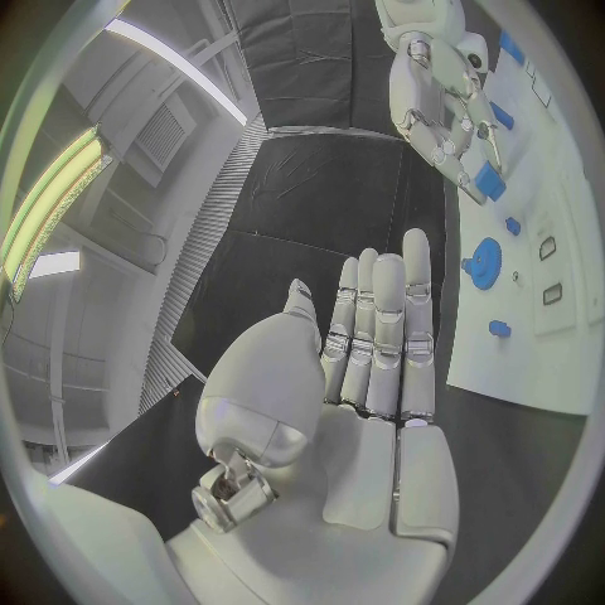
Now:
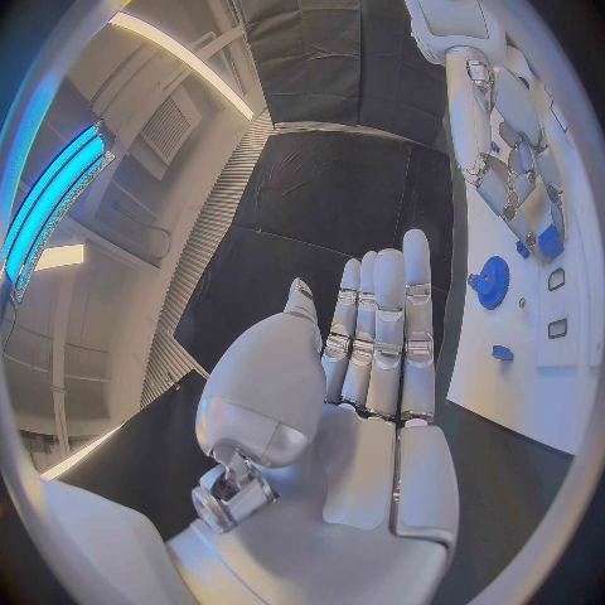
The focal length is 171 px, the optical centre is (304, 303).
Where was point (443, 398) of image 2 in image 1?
[442, 385]
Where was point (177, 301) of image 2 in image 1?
[174, 307]
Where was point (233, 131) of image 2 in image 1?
[228, 137]
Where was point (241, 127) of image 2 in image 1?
[235, 133]
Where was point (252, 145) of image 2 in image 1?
[247, 150]
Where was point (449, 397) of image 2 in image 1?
[449, 382]
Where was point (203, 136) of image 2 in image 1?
[198, 143]
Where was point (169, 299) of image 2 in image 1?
[166, 305]
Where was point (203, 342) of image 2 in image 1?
[201, 347]
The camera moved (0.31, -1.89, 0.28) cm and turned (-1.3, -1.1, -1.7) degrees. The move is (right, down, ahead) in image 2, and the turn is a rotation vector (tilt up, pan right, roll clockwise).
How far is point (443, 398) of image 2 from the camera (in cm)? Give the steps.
In image 1: (442, 385)
Lens distortion: too large to triangulate
Depth ≈ 22.4 cm
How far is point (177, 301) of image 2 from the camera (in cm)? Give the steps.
In image 1: (174, 307)
Lens distortion: too large to triangulate
Depth ≈ 117.2 cm
